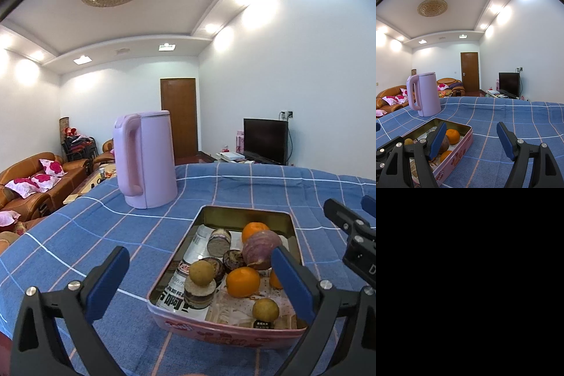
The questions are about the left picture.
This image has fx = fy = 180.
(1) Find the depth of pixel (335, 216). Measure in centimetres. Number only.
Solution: 10.8
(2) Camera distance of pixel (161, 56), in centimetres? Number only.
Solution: 345.6
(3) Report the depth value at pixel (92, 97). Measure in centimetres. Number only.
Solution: 338.8
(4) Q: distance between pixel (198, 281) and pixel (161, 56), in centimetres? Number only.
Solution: 473.9
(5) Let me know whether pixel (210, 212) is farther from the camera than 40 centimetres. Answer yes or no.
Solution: No
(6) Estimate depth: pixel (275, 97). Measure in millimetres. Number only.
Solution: 1586
